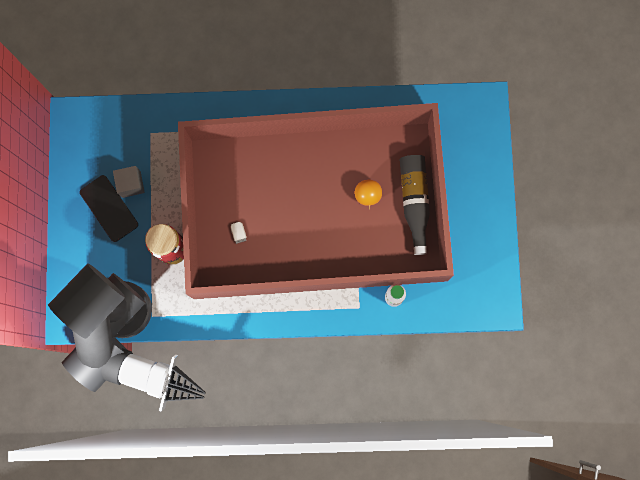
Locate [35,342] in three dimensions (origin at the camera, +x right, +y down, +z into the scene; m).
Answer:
(-0.648, 0.234, 2.063)

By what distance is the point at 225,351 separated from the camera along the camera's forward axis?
9.896 feet

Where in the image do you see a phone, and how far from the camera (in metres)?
(108, 208), 2.173 metres

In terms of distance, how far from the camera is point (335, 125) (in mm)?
2158

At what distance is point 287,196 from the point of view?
2173 millimetres

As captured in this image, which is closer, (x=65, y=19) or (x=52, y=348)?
(x=52, y=348)

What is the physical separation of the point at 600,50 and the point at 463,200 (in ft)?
4.287

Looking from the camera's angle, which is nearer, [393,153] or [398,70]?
[393,153]

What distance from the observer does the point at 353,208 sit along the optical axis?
2.164 m

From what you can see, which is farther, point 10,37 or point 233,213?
point 10,37

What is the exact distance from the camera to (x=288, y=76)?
10.390 feet

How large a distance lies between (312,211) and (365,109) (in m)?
0.275

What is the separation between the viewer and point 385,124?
217.8 cm

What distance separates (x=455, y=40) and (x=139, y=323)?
1.659 m

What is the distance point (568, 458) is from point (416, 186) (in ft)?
4.298

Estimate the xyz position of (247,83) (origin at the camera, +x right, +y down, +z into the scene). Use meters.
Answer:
(-0.254, -0.547, 3.166)

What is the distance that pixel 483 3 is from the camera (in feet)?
10.480

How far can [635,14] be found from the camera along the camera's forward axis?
10.417ft
